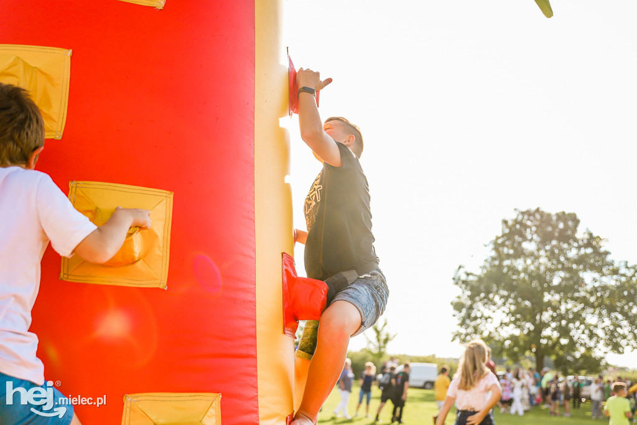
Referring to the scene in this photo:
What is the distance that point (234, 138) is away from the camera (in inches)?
99.5

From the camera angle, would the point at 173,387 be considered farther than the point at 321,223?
No

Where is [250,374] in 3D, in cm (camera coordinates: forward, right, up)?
(232, -32, -77)

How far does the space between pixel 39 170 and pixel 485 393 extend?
182 inches

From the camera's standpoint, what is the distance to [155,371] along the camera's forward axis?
207cm

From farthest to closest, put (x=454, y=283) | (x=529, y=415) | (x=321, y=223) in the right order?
(x=454, y=283)
(x=529, y=415)
(x=321, y=223)

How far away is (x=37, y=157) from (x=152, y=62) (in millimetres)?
734

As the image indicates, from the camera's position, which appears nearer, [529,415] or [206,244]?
[206,244]

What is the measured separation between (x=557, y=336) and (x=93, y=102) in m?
32.7

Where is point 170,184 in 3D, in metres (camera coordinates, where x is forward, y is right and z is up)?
(2.27, -0.69, 0.13)

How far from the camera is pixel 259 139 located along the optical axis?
2699mm

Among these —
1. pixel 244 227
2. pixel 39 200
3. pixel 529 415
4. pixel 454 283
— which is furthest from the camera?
pixel 454 283

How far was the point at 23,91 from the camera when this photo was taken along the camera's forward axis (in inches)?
71.9

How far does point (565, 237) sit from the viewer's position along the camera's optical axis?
31.0 metres

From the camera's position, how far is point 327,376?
2.43 metres

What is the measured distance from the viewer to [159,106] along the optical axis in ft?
7.66

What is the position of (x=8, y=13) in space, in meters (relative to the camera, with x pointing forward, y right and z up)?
(2.37, -1.50, 0.96)

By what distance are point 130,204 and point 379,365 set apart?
39.1 metres

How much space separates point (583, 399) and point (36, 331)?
31238 millimetres

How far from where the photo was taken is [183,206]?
2277 mm

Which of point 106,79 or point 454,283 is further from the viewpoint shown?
point 454,283

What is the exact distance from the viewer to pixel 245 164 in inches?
101

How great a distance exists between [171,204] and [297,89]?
4.33ft
